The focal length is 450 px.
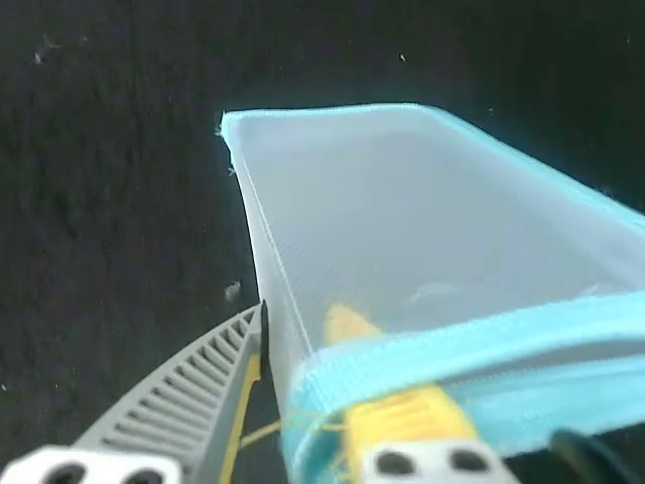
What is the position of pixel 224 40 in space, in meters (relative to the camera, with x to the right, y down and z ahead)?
(-0.080, -0.163, 0.371)

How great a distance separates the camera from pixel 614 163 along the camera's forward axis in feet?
1.11

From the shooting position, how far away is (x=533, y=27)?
0.35m

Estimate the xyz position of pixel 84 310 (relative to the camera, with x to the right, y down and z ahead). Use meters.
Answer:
(-0.183, 0.052, 0.351)

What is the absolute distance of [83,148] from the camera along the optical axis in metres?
0.36

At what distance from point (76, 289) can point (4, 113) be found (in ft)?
0.51

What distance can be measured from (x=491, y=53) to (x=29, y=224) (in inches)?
15.07

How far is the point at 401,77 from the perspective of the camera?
1.164 ft

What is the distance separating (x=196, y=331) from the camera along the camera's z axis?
34.6 cm

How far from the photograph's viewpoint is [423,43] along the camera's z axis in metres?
0.36

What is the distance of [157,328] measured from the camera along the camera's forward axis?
34.8cm

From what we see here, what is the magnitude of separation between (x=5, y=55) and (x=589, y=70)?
46.2 cm

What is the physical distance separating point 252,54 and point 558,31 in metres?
0.24

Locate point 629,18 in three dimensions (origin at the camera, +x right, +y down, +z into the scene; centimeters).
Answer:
(23.4, -17.1, 34.5)

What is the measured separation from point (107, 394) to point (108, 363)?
0.02m

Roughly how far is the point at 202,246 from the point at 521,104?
0.27 metres

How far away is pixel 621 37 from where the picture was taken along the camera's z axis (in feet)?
1.13

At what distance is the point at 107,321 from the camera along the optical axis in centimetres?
35.0
